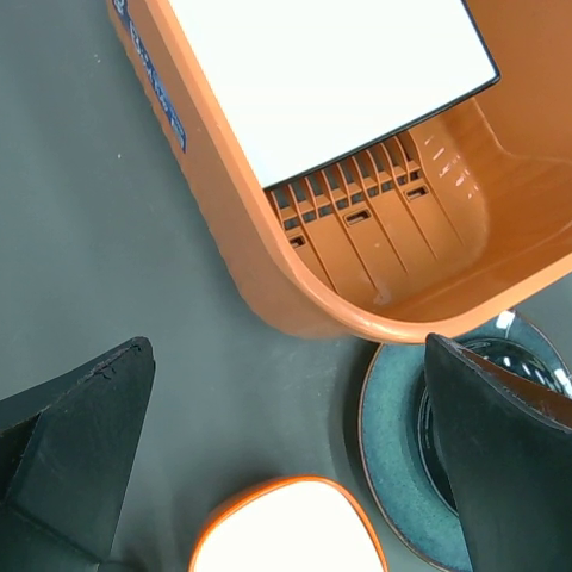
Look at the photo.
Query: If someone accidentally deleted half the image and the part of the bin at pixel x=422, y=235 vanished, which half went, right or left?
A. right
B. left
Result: A
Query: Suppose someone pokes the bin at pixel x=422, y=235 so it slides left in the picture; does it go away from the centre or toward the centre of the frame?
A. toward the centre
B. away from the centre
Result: A
